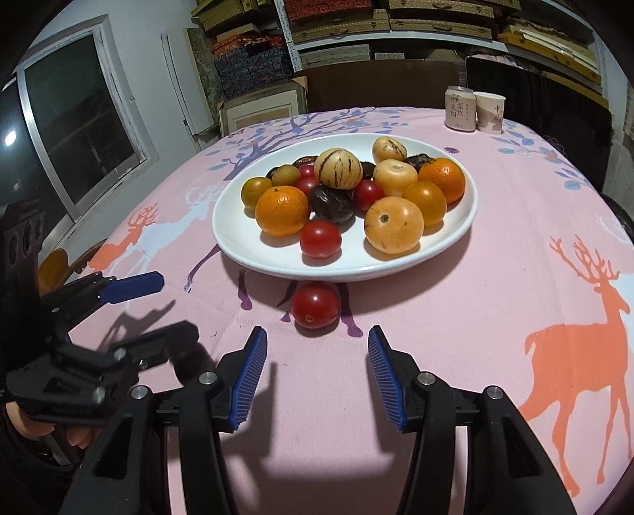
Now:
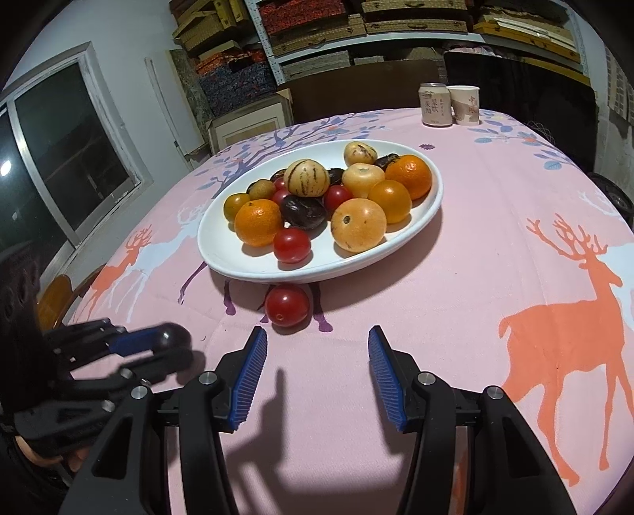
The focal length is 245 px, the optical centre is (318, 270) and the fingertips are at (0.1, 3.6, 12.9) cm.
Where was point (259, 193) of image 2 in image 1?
[284, 179]
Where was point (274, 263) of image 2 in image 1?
[298, 256]
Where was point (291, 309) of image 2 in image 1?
[321, 310]
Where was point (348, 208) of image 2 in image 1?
[387, 206]
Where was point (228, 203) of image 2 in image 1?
[246, 186]
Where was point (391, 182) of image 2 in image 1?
[428, 183]
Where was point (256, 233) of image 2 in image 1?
[281, 222]
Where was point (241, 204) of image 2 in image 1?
[264, 189]
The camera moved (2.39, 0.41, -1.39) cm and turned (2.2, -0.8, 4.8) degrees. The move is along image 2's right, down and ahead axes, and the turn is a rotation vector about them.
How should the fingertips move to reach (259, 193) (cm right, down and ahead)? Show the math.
In image 1: (284, 179)
Lens distortion: small
Corrected for the turn = (284, 179) rotated by (-2.2, 0.8, -4.8) degrees = (281, 193)
Shift in x = 281 − 259 = 22 px
Pixels from centre = 281 − 318 = -37 px
Depth = (focal length × move right − pixels from centre × move ahead) / shift = (245 × 2.39 − (-37) × (-1.39)) / 22 = (585.55 − 51.43) / 22 = 534.12 / 22 = 24.3 cm
Right of the camera ≈ -6.2 cm
Down from the camera ≈ -8.1 cm
Offset = (right, down, depth) − fingertips = (-6.2, -8.1, 24.3) − (0.1, 3.6, 12.9) = (-6.3, -11.7, 11.4) cm
Between the fingers? no
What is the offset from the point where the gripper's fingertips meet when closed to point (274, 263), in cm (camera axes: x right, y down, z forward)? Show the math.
In image 1: (298, 256)
Lens distortion: small
Corrected for the turn = (298, 256) rotated by (-2.2, 0.8, -4.8) degrees = (301, 267)
Shift in x = 301 − 274 = 27 px
Pixels from centre = 301 − 318 = -17 px
Depth = (focal length × move right − pixels from centre × move ahead) / shift = (245 × 2.39 − (-17) × (-1.39)) / 27 = (585.55 − 23.63) / 27 = 561.92 / 27 = 20.8 cm
Right of the camera = (x − centre x) × depth / focal length = (274 − 318) × 20.8 / 245 = -3.7 cm
Down from the camera = (y − centre y) × depth / focal length = (263 − 270) × 20.8 / 245 = -0.6 cm
Offset = (right, down, depth) − fingertips = (-3.7, -0.6, 20.8) − (0.1, 3.6, 12.9) = (-3.8, -4.2, 7.9) cm
Between the fingers? no
